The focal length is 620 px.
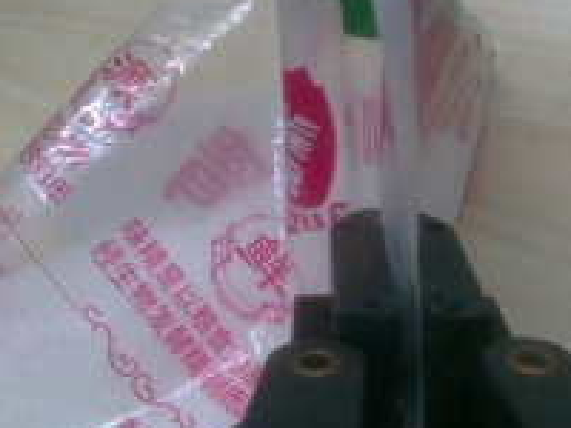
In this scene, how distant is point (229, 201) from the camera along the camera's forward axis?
15.0 centimetres

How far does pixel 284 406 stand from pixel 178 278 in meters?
0.079

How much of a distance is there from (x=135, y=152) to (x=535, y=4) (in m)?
0.119

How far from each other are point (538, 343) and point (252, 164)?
97mm

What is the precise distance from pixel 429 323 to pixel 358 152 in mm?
54

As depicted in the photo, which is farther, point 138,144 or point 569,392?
point 138,144

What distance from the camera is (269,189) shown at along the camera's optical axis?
5.85 inches

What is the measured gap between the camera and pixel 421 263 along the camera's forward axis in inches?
3.41

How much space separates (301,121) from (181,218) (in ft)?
0.136

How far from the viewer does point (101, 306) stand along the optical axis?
132 mm

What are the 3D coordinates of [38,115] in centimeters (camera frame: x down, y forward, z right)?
(-3.1, 20.3, -7.8)

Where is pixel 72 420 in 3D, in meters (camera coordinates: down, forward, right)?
(0.038, 0.115, -0.038)

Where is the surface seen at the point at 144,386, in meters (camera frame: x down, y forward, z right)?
(0.033, 0.120, -0.027)

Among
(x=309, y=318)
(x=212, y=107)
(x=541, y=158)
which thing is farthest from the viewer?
(x=212, y=107)

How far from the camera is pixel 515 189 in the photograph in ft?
0.473

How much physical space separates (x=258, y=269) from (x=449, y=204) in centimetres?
4.6

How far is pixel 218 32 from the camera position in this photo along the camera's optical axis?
0.191 metres

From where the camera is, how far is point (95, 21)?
0.731 ft

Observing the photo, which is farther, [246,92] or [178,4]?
[178,4]

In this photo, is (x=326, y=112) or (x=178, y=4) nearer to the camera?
(x=326, y=112)

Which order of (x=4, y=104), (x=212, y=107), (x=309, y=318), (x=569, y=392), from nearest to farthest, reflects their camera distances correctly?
(x=569, y=392)
(x=309, y=318)
(x=212, y=107)
(x=4, y=104)

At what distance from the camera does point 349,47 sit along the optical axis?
12.6cm

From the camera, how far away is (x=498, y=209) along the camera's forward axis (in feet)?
0.469
